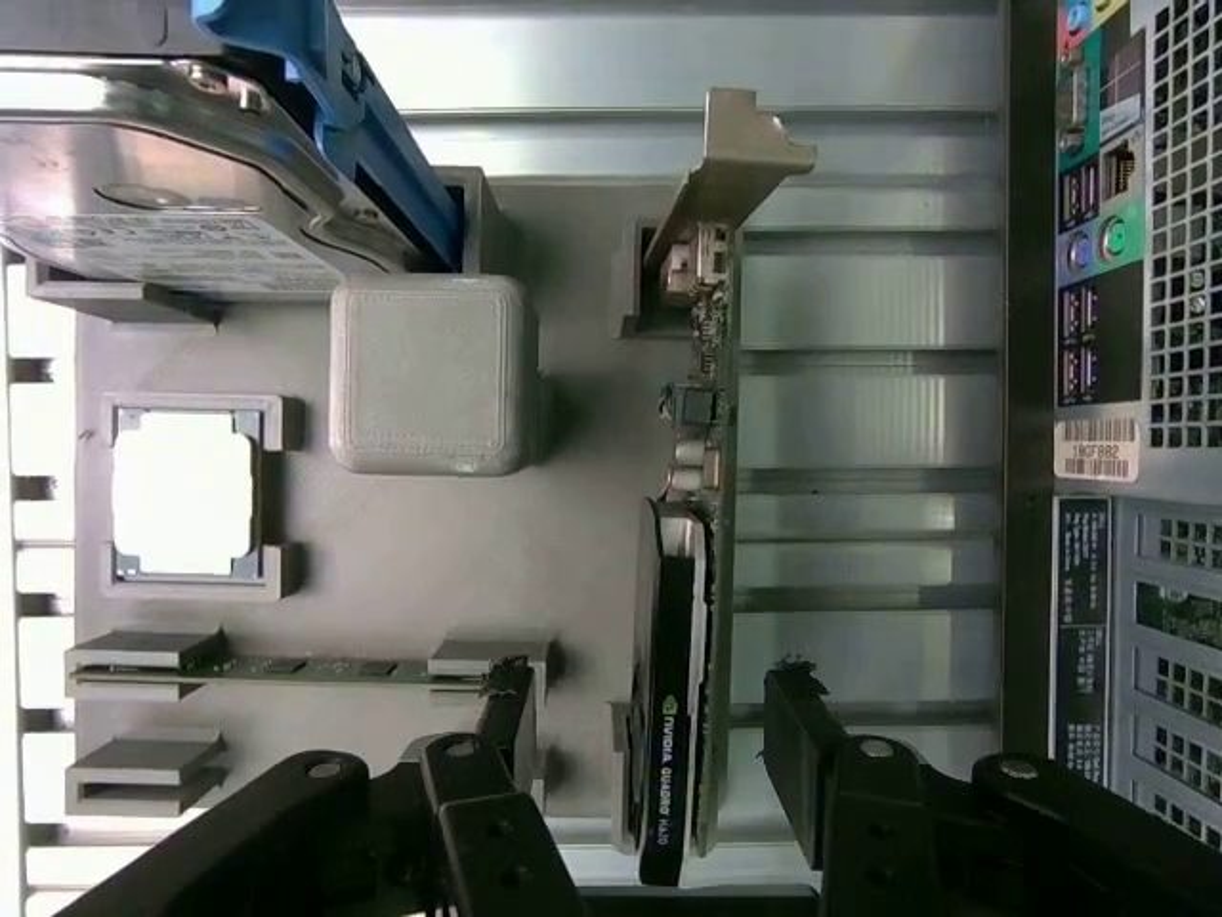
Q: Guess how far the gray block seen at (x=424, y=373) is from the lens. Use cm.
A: 10.5 cm
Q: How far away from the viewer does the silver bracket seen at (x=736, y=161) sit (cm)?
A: 12.6 cm
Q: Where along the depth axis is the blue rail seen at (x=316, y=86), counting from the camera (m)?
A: 0.105 m
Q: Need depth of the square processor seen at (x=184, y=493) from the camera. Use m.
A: 0.232 m
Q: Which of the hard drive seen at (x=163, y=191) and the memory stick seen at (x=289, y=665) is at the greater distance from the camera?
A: The memory stick
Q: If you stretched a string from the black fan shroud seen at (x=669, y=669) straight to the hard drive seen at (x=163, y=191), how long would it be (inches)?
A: 5.5 in
